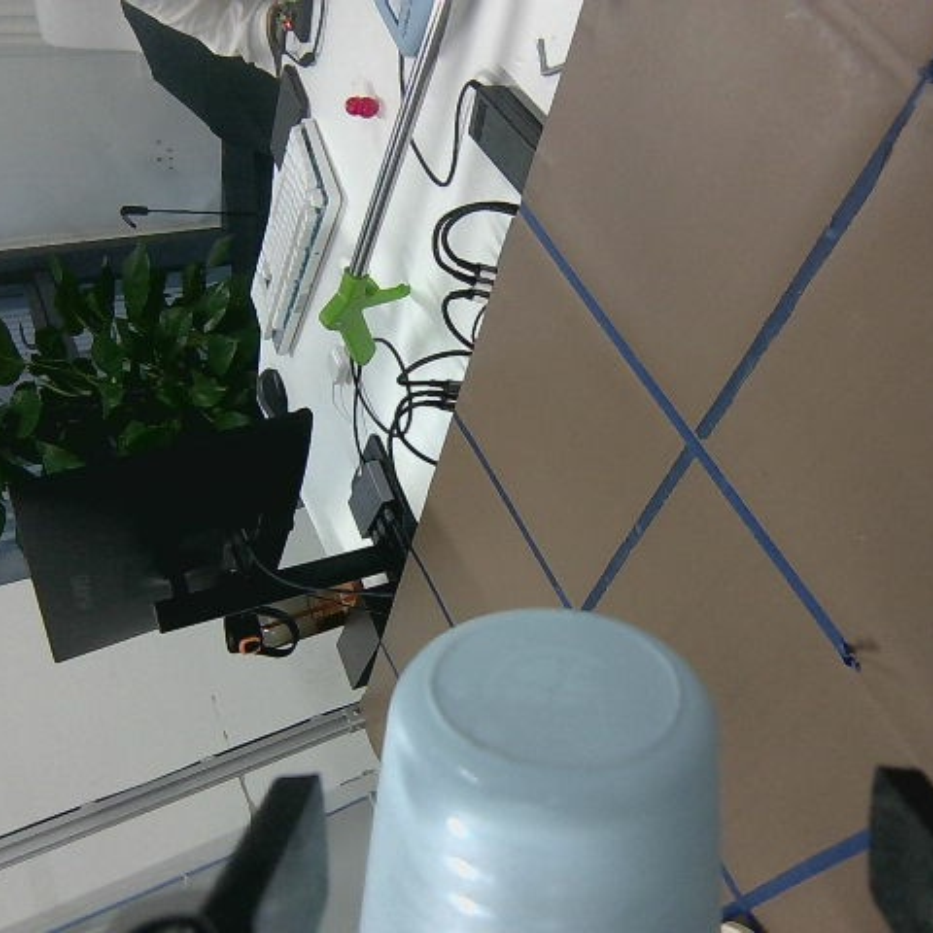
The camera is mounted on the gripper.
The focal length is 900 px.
How far off are the gripper fingertips from the light blue cup in centimetres? Digits only.

2.4

